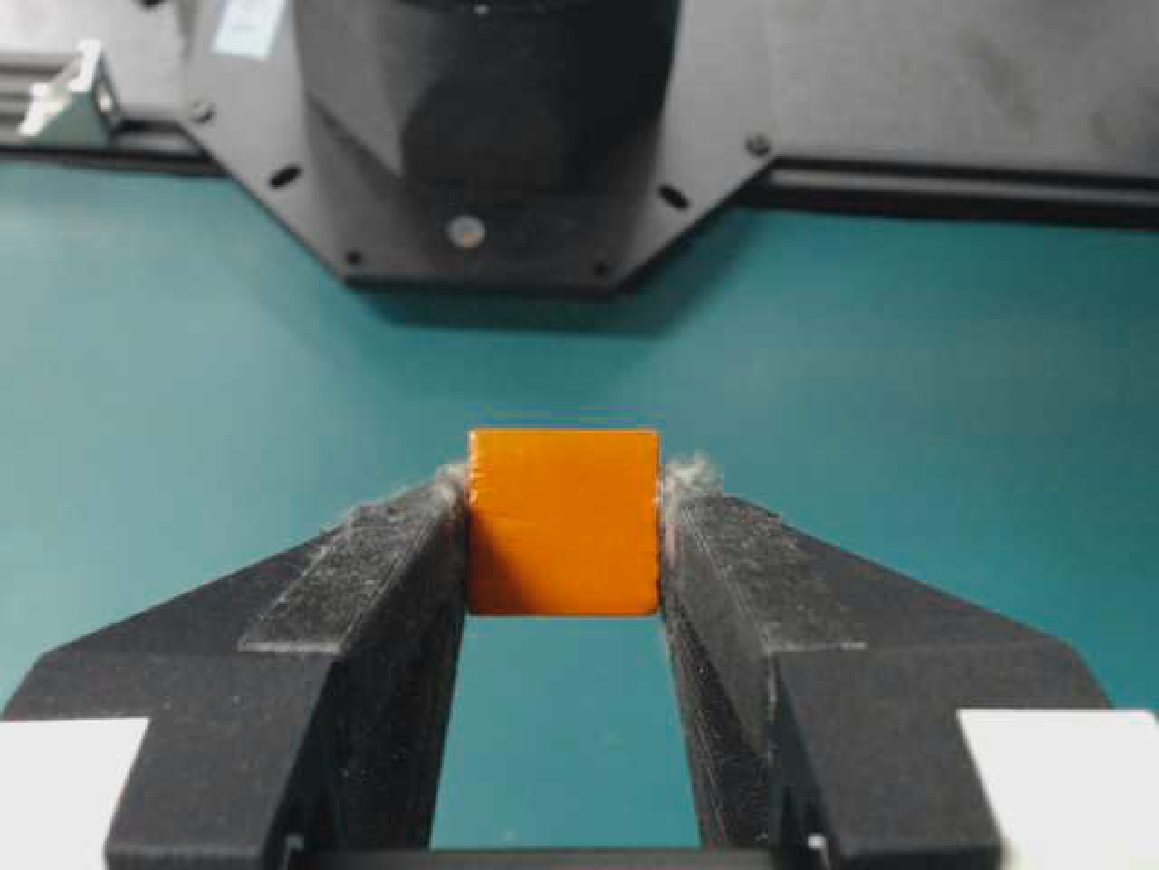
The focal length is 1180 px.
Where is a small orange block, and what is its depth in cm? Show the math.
Position in the image: (562, 522)
Opposite edges: (563, 615), (565, 430)
Size in the image = √((565 - 563)² + (615 - 430)²) = 185 px
Physical size ≈ 2.5 cm
Depth = focal length · physical size / size in the image = 1180 · 2.5 / 185 = 15.9 cm
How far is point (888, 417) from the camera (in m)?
0.357
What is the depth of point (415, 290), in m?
0.361
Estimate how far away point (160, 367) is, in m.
0.339
